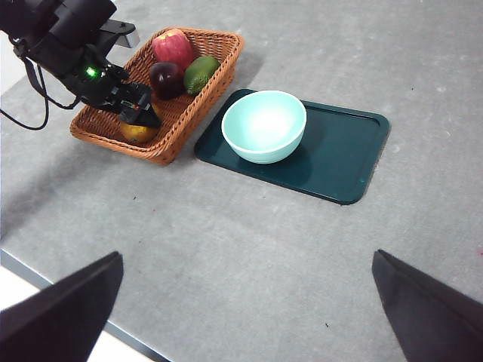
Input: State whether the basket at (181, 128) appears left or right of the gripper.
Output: My answer: left.
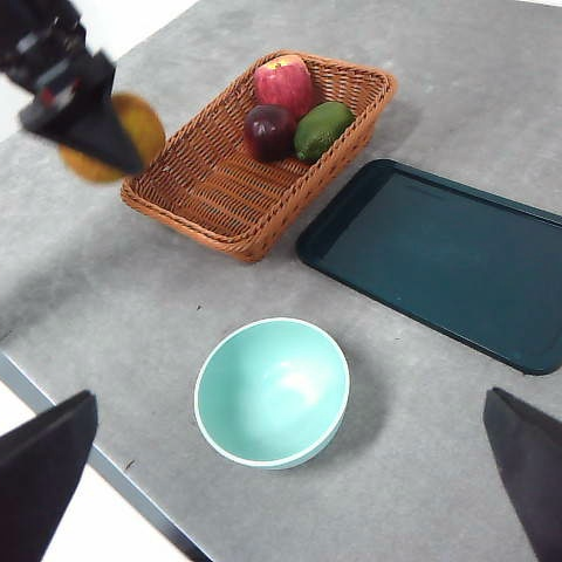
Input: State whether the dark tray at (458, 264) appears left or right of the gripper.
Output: My answer: right.
